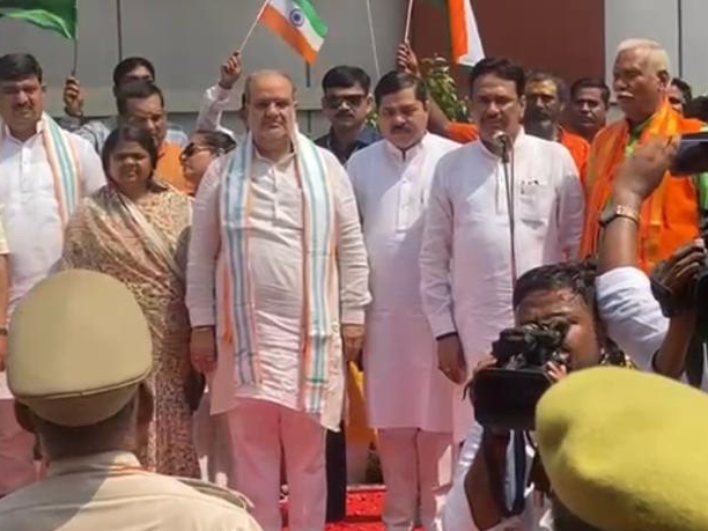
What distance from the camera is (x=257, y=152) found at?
6.10 meters

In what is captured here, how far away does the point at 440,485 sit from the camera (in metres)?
6.28

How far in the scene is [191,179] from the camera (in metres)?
7.30

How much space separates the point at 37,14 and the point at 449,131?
2.05 metres

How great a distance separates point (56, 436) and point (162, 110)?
5.59m

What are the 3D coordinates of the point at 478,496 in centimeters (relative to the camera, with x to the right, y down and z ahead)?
(22, 40, 276)

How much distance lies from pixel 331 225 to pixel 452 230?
0.48 m

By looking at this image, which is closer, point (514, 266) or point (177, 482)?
point (177, 482)

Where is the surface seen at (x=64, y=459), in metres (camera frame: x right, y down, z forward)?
(-0.40, 0.27, 2.21)

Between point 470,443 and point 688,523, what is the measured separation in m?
1.48

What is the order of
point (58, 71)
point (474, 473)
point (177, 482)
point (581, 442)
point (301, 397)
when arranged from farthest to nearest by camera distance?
point (58, 71) → point (301, 397) → point (474, 473) → point (177, 482) → point (581, 442)

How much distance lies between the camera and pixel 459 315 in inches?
240

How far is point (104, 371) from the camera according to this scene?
7.09 ft

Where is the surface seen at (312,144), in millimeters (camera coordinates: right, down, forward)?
(-163, -481, 6287)

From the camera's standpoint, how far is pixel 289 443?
19.9 ft

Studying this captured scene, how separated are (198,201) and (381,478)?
210 cm

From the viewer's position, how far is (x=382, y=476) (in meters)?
7.28

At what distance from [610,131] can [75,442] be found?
382cm

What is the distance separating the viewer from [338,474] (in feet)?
22.6

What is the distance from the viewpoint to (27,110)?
6741 millimetres

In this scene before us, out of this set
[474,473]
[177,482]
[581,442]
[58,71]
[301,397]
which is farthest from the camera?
[58,71]

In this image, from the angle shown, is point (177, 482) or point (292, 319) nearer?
point (177, 482)
